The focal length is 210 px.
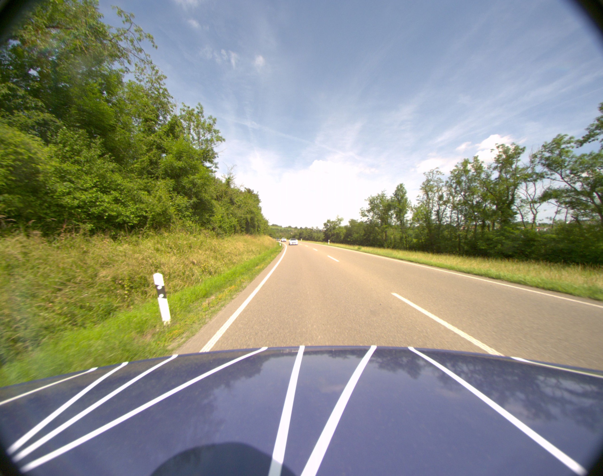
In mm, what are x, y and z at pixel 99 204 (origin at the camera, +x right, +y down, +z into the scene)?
(-6851, -1200, 7138)

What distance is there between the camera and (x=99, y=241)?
752cm

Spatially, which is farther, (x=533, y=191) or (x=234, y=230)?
(x=533, y=191)

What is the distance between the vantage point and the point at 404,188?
4857cm

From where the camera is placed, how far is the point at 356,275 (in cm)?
886

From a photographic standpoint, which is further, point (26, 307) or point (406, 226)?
point (406, 226)

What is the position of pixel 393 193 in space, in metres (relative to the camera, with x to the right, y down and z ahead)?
(20.94, -10.93, 48.83)

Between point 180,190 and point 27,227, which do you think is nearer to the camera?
point 27,227

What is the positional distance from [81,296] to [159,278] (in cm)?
243

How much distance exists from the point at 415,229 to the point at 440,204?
667 cm

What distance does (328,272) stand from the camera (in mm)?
9795

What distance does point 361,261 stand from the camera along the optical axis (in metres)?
13.8

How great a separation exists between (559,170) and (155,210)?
4240 cm

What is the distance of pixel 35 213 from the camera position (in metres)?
5.55

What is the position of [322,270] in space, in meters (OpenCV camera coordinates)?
(1.00, 1.50, 10.68)

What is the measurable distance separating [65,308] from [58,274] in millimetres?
1113

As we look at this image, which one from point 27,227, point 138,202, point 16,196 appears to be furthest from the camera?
point 138,202

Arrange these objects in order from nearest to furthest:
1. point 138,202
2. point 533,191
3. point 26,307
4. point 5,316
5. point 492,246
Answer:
point 5,316 < point 26,307 < point 138,202 < point 492,246 < point 533,191

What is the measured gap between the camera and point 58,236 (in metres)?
6.20

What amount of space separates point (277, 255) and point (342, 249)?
10.2 metres

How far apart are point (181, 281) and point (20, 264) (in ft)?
12.1

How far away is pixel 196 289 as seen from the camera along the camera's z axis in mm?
7553

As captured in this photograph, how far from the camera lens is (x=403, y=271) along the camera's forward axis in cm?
960
